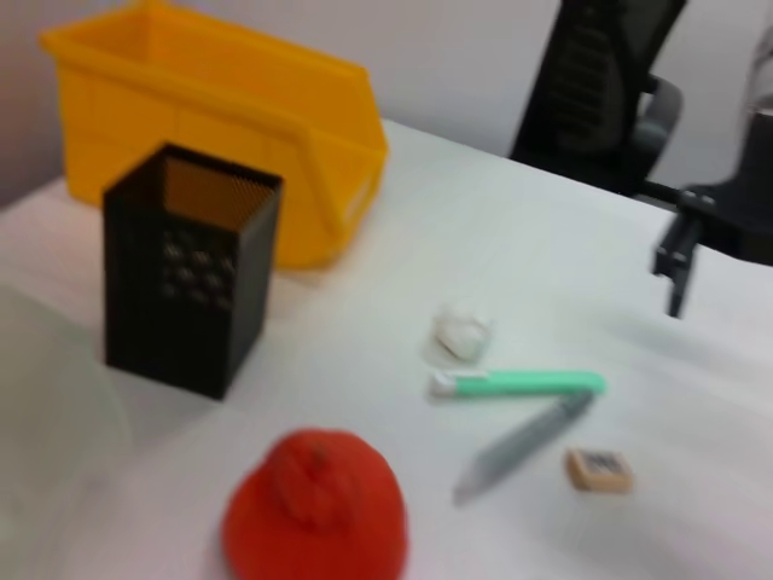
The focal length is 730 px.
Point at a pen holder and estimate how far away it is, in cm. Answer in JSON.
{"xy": [162, 260], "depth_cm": 36.6}
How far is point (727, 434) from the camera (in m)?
0.483
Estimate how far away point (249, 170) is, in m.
0.407
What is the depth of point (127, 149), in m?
0.502
